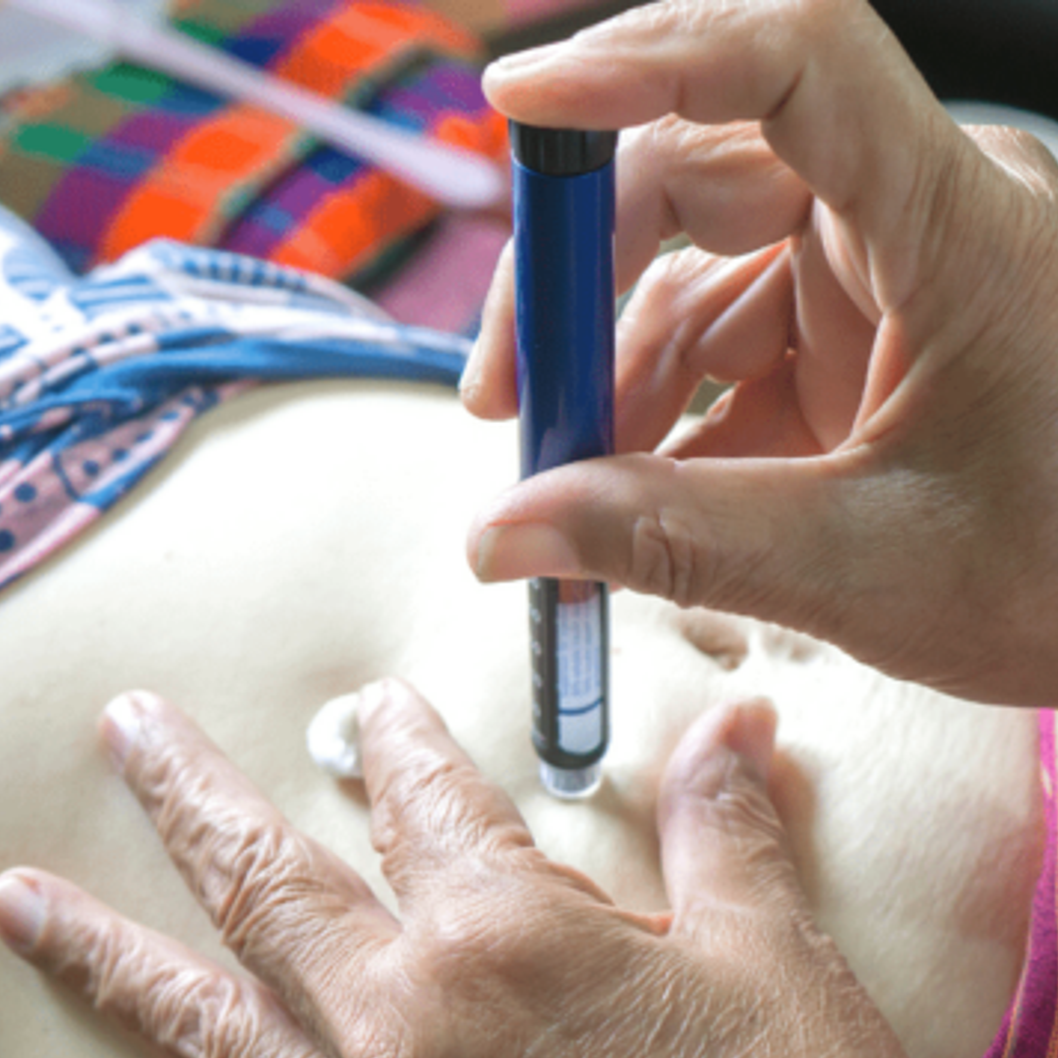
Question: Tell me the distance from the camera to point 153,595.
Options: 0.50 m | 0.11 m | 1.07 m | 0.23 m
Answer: 0.50 m

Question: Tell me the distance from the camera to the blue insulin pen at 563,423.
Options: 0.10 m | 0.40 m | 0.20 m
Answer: 0.40 m

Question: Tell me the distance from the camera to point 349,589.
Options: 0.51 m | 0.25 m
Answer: 0.51 m

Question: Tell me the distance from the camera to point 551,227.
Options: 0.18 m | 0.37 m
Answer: 0.37 m

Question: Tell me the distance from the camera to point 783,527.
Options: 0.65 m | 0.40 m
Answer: 0.40 m

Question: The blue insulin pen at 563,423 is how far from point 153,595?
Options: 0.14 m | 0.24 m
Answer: 0.14 m

